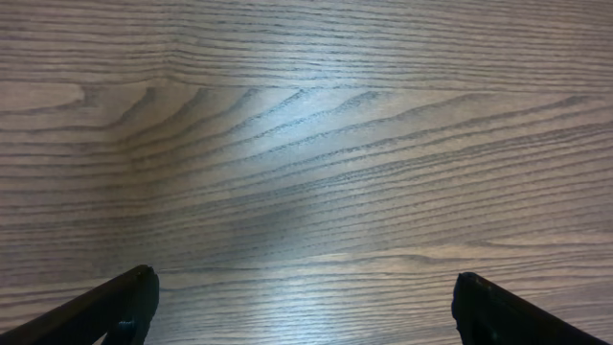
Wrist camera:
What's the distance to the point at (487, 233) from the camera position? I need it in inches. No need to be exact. Close to 10 inches.
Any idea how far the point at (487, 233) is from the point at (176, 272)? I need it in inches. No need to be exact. Looks like 10 inches.
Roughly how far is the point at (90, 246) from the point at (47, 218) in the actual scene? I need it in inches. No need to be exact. Around 1 inch.
